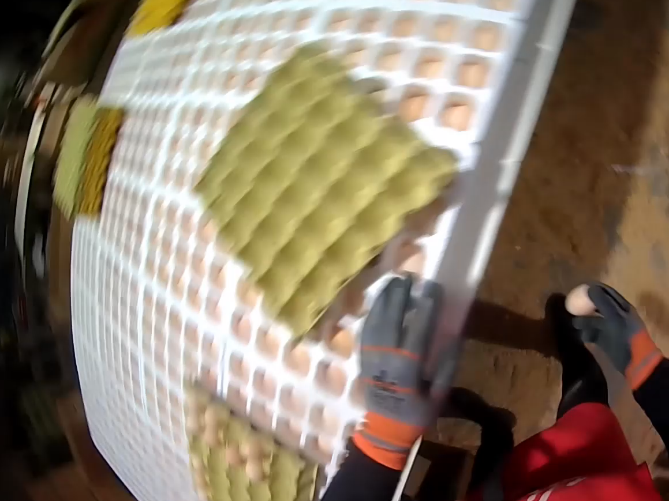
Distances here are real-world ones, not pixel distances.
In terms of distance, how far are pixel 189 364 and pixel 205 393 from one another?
0.227 feet

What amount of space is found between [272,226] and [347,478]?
0.30 metres

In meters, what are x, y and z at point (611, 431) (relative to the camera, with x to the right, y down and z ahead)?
(0.468, 0.323, 0.423)

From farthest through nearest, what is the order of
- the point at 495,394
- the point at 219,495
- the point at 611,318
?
the point at 495,394
the point at 219,495
the point at 611,318

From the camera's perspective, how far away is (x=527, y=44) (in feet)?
1.26

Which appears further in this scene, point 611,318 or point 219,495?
point 219,495

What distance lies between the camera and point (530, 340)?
1.07 m

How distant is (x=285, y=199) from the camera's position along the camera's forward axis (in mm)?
439

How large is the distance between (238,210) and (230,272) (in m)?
0.12

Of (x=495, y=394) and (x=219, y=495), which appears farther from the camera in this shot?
(x=495, y=394)

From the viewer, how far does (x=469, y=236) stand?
423mm

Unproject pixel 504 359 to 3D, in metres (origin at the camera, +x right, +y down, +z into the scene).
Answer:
(0.593, 0.391, 1.114)

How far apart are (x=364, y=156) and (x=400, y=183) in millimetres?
52

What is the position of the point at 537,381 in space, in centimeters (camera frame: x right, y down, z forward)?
(71.2, 47.6, 106.2)

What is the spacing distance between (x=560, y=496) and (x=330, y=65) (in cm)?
55.2

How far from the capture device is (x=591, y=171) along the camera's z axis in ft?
3.23

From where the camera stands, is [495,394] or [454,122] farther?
[495,394]

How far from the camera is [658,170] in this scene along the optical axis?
0.87 metres

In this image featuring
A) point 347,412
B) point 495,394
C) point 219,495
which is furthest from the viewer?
point 495,394

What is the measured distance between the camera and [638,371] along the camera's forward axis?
0.29 m

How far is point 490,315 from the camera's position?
3.730 ft

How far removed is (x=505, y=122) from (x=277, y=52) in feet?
1.24

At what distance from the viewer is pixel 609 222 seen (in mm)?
954
